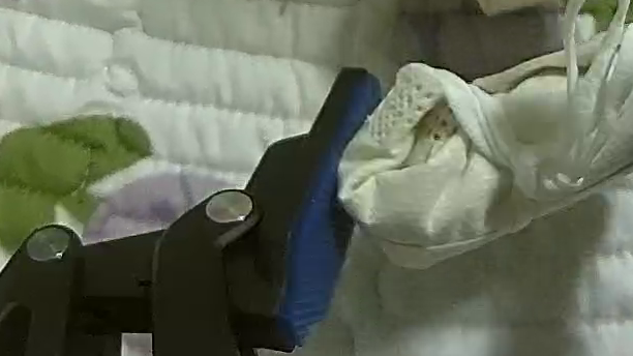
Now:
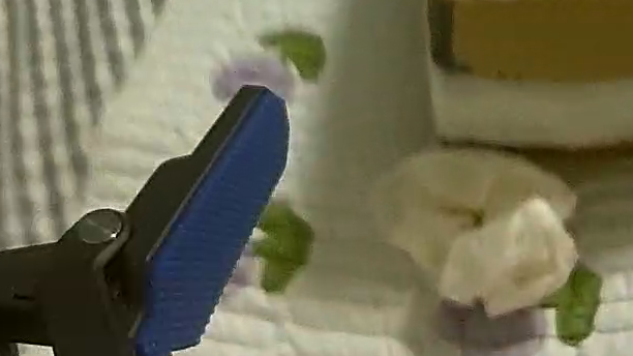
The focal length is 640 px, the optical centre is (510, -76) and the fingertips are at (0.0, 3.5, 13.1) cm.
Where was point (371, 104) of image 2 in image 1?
out of view
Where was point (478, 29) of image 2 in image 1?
out of view
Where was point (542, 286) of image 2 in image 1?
out of view
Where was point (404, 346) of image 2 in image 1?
[327, 76]
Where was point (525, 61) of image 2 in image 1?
out of view
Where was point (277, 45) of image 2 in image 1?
out of view
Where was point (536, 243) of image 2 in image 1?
out of view
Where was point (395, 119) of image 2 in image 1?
out of view
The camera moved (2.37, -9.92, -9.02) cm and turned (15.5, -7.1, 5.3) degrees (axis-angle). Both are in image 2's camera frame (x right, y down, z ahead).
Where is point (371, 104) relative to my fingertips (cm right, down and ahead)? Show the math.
Match in image 1: out of view, so can't triangulate
Estimated depth ≈ 30.5 cm
Right of the camera ≈ -6.9 cm
Down from the camera ≈ 8.9 cm
From the fingertips = (right, down, depth) − fingertips = (-6.9, 8.9, 30.5) − (0.0, 3.5, 13.1) = (-6.9, 5.4, 17.4) cm
Between the fingers? no
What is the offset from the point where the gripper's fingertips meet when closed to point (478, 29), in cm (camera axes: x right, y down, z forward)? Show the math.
Match in image 1: out of view, so can't triangulate
Estimated depth ≈ 21.7 cm
Right of the camera = (x − centre x) × depth ÷ focal length = (478 − 510) × 21.7 ÷ 640 = -1.1 cm
Down from the camera = (y − centre y) × depth ÷ focal length = (29 − (-76)) × 21.7 ÷ 640 = 3.6 cm
From the fingertips = (right, down, depth) − fingertips = (-1.1, 3.6, 21.7) − (0.0, 3.5, 13.1) = (-1.1, 0.1, 8.6) cm
Between the fingers? no
